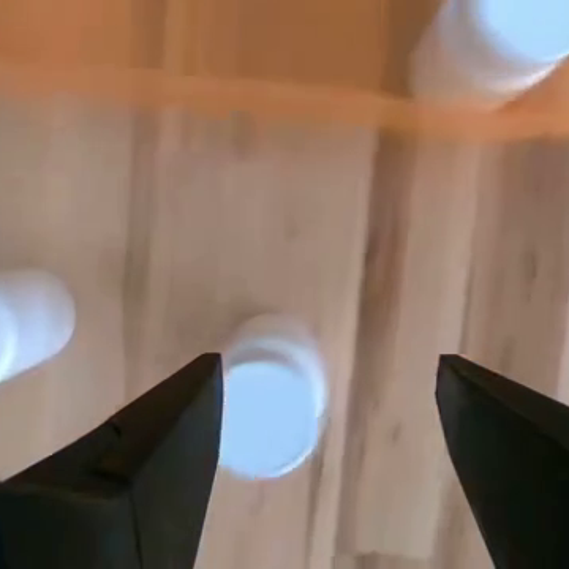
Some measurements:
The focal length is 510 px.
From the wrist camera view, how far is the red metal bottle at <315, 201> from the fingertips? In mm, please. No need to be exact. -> Not in this picture
Locate a pill bottle and estimate the distance from the camera (mm). -> <267, 394>, 148 mm
